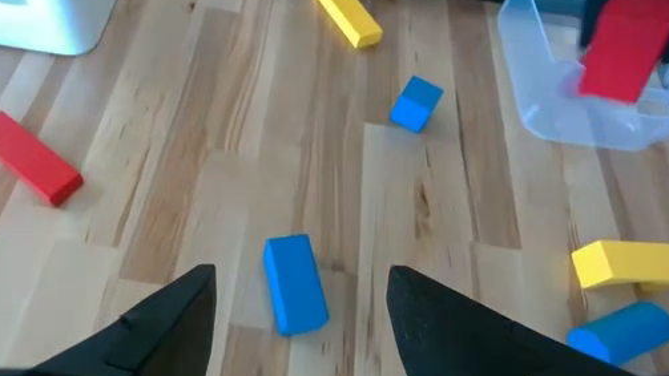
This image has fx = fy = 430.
If fog creeps into the image from the bottom edge, which of the yellow block at (x=349, y=13) or the red block at (x=15, y=146) is swallowed first?
The red block.
Suppose the gripper picks items starting from the bottom of the frame and working up. Which of the red block at (x=15, y=146) or the blue block at (x=301, y=314) does it pick first?
The blue block.
Someone behind the camera is looking at the red block at (x=15, y=146). Which way should they turn their head to see the blue block at (x=301, y=314), right or left?
Right.
From the camera's view, which side of the blue block at (x=301, y=314) should I push, right or left, to slide it toward the red block at (x=15, y=146)?
Right.
